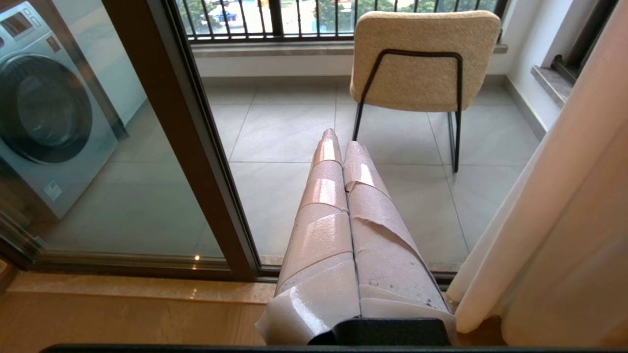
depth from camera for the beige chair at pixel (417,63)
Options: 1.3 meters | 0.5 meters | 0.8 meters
1.3 meters

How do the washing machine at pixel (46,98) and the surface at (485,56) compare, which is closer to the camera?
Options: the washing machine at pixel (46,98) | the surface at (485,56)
the washing machine at pixel (46,98)

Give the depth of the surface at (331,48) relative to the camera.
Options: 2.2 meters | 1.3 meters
2.2 meters

